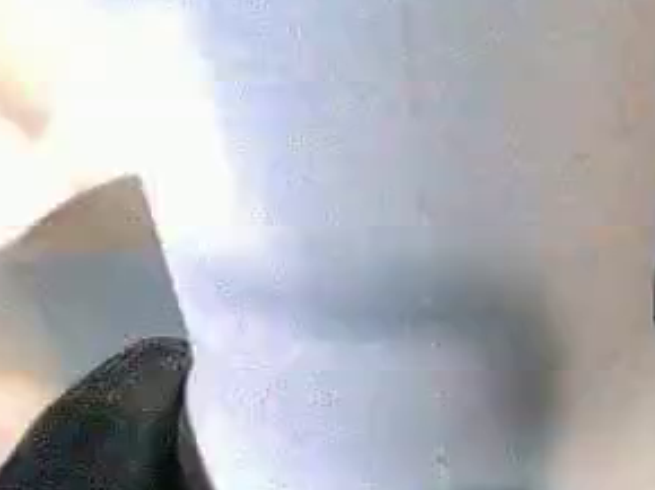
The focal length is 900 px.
Q1. In this picture, how far from the camera is the point at x=439, y=470, in m? No need to be exact. Leave out the unit.
A1. 0.07

Q2. camera to the point at x=405, y=256 distance pls
(Unit: m) No need to be exact. Leave out the unit.
A2. 0.06

Q3. Is it more than 0.091m from the camera to the white leg at x=428, y=186? Reply YES or NO.
A3. NO.

Q4. Measure the point at x=470, y=292 to the white leg at x=428, y=186, straight line. (Unit: m) No need to be exact. Leave out the unit.
A4. 0.01

Q5. Quick check: how far is the point at x=439, y=470 from the point at x=405, y=256, in m? No need to be exact. Leave out the unit.
A5. 0.02

Q6. Give the depth of the point at x=414, y=373 relative to the camera. (Unit: m) No need to be exact. Leave out the unit.
A6. 0.06

